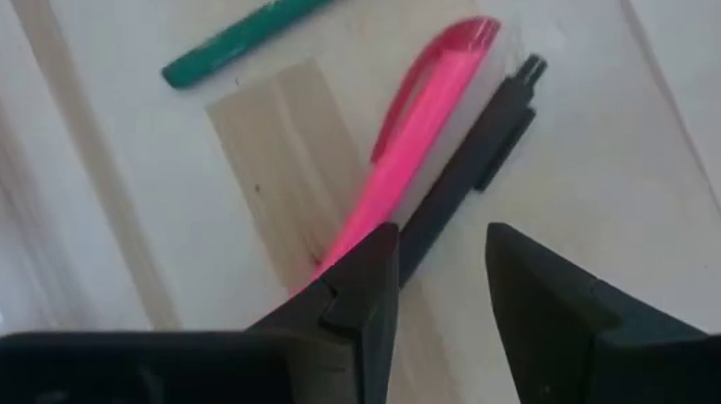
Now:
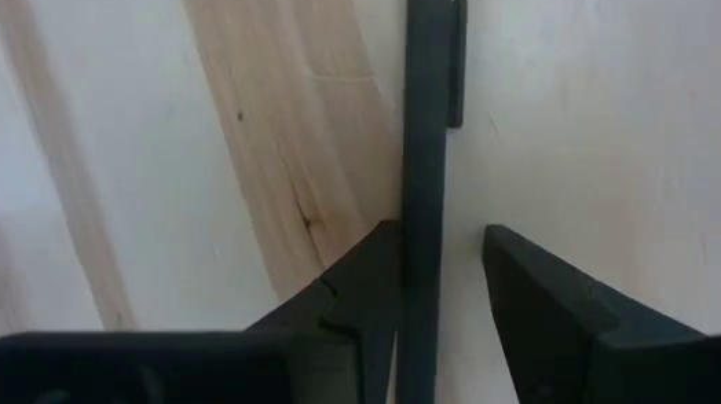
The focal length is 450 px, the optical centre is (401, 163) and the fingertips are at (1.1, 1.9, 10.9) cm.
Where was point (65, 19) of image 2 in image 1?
[129, 134]
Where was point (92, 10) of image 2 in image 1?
[145, 124]
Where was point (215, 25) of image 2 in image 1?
[230, 123]
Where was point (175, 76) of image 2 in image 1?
[207, 163]
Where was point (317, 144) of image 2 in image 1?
[317, 204]
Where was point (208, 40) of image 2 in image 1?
[227, 134]
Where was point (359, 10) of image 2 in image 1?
[335, 94]
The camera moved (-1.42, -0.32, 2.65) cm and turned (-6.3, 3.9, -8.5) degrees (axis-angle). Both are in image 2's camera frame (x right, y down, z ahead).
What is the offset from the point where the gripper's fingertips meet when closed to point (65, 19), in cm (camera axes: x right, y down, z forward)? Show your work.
In image 1: (129, 134)
Lens distortion: small, but the point shifts too little to triangulate reliably
Depth ≈ 9.5 cm
Right of the camera = (x − centre x) × depth / focal length = (65 − 401) × 9.5 / 450 = -7.1 cm
Down from the camera = (y − centre y) × depth / focal length = (19 − 163) × 9.5 / 450 = -3.0 cm
From the fingertips = (right, down, depth) − fingertips = (-7.1, -3.0, 9.5) − (1.1, 1.9, 10.9) = (-8.2, -4.9, -1.4) cm
Between the fingers? no
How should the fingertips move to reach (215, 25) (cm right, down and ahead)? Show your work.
In image 1: (230, 123)
Lens distortion: small
Without the rotation = (230, 123) rotated by (6.3, -3.9, 8.5) degrees = (202, 42)
Parallax in y = 42 − 25 = 17 px
Pixels from centre = 42 − 163 = -121 px
Depth = (focal length × move down − pixels from centre × move ahead) / parallax = (450 × (-0.32) − (-121) × 2.65) / 17 = (-144 − (-320.65)) / 17 = 176.65 / 17 = 10.4 cm
Right of the camera = (x − centre x) × depth / focal length = (215 − 401) × 10.4 / 450 = -4.3 cm
Down from the camera = (y − centre y) × depth / focal length = (25 − 163) × 10.4 / 450 = -3.2 cm
From the fingertips = (right, down, depth) − fingertips = (-4.3, -3.2, 10.4) − (1.1, 1.9, 10.9) = (-5.4, -5.1, -0.5) cm
Between the fingers? no
